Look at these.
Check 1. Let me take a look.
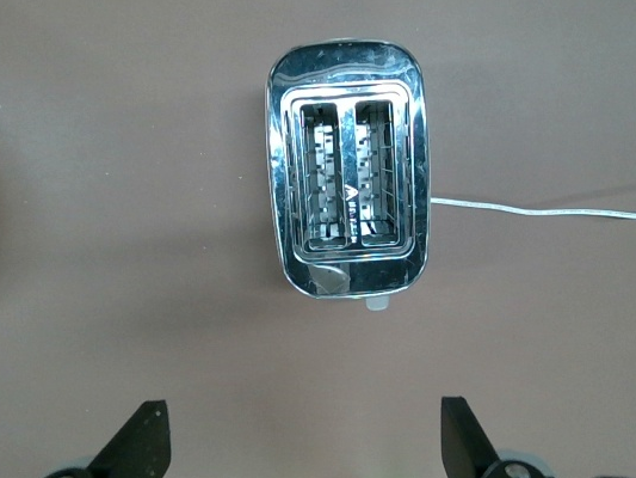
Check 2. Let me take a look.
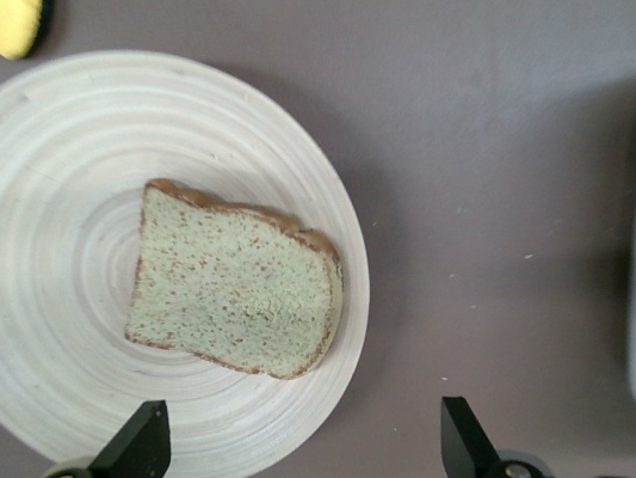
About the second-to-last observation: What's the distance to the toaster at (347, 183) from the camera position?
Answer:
447 millimeters
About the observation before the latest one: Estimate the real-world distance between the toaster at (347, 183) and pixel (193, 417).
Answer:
456 millimeters
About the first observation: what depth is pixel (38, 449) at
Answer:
705 millimeters
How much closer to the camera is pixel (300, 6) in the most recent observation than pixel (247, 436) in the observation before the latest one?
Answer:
393 millimeters
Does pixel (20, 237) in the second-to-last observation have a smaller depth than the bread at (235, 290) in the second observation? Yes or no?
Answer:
no
